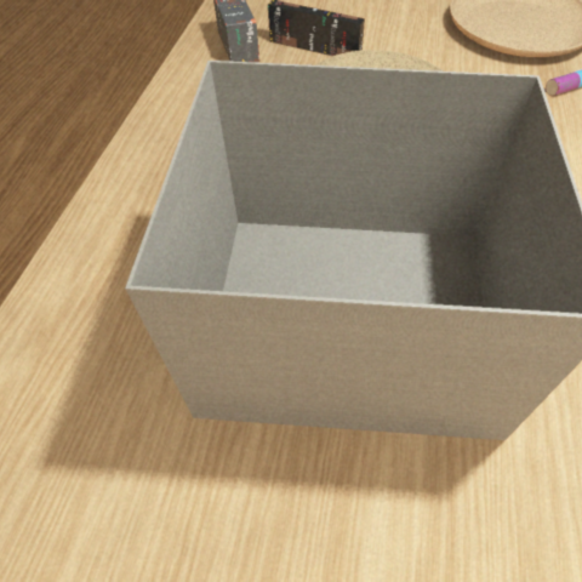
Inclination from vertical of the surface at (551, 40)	90 degrees
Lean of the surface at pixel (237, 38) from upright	0 degrees
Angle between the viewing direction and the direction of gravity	35 degrees
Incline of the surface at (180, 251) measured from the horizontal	90 degrees
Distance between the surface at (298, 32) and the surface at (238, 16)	3.0 inches
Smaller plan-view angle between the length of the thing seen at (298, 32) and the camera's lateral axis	24 degrees
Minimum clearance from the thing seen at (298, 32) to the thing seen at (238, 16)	0.9 inches
